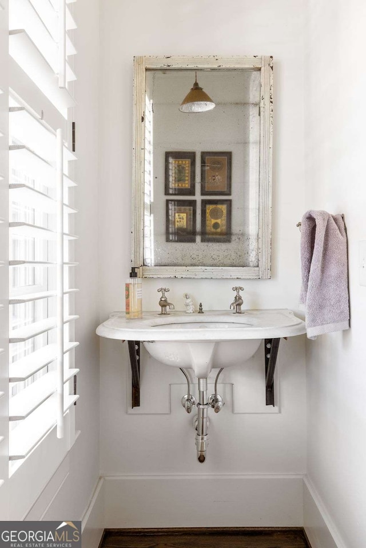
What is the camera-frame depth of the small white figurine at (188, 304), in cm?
155.5
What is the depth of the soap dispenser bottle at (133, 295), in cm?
144.6
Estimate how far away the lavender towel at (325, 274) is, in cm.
115.8
